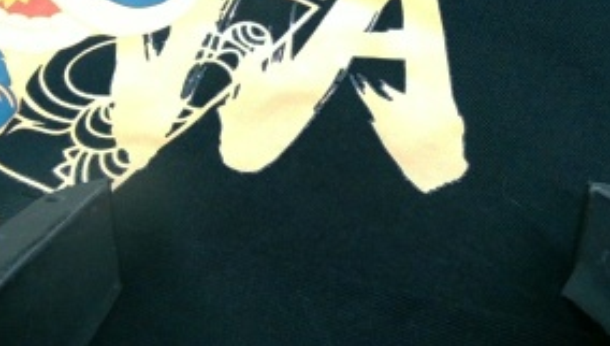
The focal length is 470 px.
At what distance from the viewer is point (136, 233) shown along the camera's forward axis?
0.097 meters

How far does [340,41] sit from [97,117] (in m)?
0.062

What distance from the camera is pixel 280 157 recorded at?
0.105 m

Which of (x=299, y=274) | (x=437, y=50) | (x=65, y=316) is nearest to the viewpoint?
(x=65, y=316)

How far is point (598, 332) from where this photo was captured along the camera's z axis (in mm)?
82

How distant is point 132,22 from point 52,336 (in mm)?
87

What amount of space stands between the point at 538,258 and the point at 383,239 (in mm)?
31

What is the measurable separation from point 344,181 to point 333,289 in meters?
0.023

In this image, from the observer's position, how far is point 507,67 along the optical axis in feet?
0.380

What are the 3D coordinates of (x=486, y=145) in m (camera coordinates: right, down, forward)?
(0.041, -0.006, 0.106)

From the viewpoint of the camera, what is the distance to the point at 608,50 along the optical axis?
11.8 cm

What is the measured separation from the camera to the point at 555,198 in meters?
0.101

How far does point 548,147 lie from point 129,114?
0.097 meters

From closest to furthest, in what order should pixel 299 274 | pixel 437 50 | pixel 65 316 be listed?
pixel 65 316, pixel 299 274, pixel 437 50

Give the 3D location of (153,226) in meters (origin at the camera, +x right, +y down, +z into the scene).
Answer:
(-0.032, 0.011, 0.098)

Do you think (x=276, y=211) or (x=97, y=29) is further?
(x=97, y=29)

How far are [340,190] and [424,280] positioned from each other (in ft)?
0.083

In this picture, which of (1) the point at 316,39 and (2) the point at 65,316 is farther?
(1) the point at 316,39

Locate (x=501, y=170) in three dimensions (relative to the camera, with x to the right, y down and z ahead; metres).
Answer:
(0.044, -0.001, 0.104)

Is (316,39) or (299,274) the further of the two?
(316,39)

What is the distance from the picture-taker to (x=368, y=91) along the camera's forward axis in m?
0.113

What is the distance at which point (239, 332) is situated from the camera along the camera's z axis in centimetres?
8.8

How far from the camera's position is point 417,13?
0.123 metres
